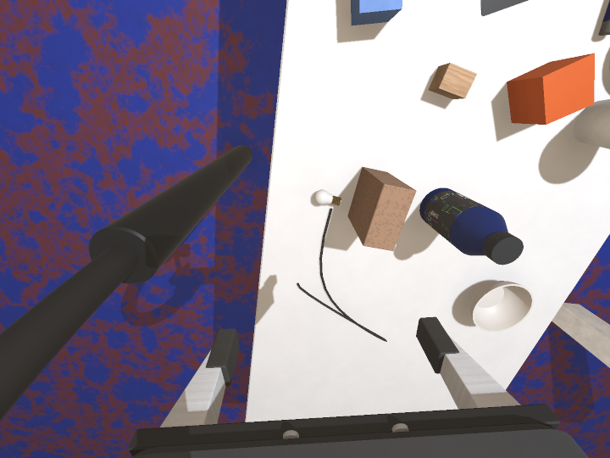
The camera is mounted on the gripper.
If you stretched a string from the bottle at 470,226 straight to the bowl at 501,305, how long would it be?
Approximately 10.1 inches.
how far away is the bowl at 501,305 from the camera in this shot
Approximately 17.3 inches.
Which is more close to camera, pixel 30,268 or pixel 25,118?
Pixel 25,118.
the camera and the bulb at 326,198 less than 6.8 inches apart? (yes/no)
No.
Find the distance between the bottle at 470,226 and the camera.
Approximately 10.9 inches.
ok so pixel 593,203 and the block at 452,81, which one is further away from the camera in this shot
Pixel 593,203.
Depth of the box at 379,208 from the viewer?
Approximately 10.6 inches.
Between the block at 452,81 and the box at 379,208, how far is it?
Approximately 6.3 inches.
